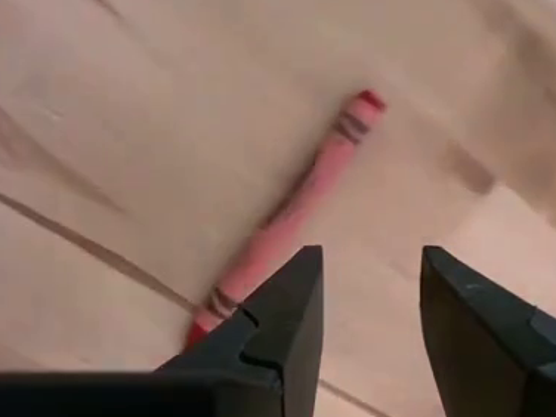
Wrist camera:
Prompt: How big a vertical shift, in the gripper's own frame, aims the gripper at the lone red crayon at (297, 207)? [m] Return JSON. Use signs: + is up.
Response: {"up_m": 0.002}

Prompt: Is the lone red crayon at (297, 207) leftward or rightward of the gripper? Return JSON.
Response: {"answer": "left"}

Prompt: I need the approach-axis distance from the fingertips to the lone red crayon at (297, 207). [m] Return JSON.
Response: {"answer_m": 0.035}

